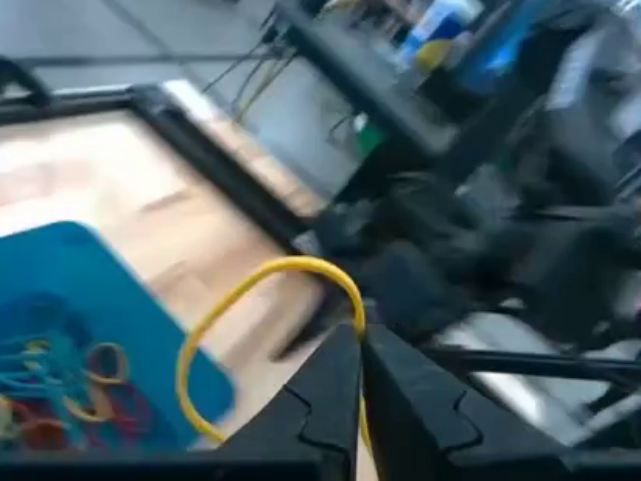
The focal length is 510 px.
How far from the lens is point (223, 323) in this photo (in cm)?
50.0

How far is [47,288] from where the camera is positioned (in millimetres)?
406

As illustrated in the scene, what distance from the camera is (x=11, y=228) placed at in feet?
1.408

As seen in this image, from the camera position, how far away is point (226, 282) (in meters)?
0.547

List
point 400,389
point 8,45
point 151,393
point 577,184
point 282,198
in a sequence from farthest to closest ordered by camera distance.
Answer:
point 8,45, point 282,198, point 151,393, point 577,184, point 400,389

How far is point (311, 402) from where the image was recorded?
0.069 meters

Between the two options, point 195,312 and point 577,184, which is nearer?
point 577,184

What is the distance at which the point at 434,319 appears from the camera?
0.993 feet

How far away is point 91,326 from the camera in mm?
402

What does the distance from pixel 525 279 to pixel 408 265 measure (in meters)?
0.066

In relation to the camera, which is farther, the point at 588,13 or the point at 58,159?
the point at 58,159

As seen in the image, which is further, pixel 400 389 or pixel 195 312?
pixel 195 312

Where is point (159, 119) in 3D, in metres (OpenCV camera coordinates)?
(-0.219, -0.164, 0.686)

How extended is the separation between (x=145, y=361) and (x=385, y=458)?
0.364 meters

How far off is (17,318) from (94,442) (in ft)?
0.371

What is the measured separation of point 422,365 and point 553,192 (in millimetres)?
301

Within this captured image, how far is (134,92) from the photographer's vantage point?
0.693m

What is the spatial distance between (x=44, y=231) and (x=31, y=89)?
23.9 centimetres

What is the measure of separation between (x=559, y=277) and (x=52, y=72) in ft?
7.489

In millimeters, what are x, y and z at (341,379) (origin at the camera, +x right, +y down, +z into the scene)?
(3, 21, 77)

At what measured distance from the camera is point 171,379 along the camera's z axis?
404mm

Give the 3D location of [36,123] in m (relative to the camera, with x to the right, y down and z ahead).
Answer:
(-0.311, -0.128, 0.550)

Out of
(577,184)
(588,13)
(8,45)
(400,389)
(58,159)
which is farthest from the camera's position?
(8,45)
